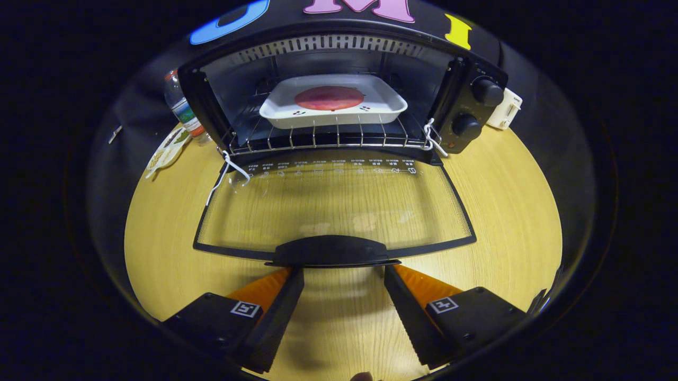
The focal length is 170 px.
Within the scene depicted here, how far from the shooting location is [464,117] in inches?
5.51

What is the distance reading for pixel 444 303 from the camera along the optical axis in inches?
2.43

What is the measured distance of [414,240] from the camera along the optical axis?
0.546ft

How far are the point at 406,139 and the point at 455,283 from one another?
0.192 meters

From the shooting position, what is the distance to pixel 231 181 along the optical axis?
0.634ft

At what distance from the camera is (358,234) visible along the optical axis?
0.169m

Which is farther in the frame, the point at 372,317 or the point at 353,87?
the point at 353,87

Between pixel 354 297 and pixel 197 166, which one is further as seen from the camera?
pixel 197 166

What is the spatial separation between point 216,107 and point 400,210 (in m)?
0.237

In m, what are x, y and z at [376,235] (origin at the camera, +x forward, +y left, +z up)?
(0.169, -0.033, -0.044)

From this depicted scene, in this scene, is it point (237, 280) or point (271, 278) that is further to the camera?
point (237, 280)

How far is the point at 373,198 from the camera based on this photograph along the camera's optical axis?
18.7 cm

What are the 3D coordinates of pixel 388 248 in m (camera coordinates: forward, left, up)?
(0.162, -0.044, -0.058)

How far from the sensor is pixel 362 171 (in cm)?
20.3

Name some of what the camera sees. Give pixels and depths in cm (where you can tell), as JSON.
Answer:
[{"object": "flat packet", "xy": [168, 151]}, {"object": "wire rack", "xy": [328, 138]}, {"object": "glass door", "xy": [333, 206]}, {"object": "plastic bottle", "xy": [180, 106]}, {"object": "tabletop", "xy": [508, 211]}, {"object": "toaster oven", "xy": [339, 90], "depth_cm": 18.6}]

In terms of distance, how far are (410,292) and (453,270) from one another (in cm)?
10.4

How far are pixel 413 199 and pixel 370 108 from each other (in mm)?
127

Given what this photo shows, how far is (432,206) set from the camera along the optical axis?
18.5 centimetres
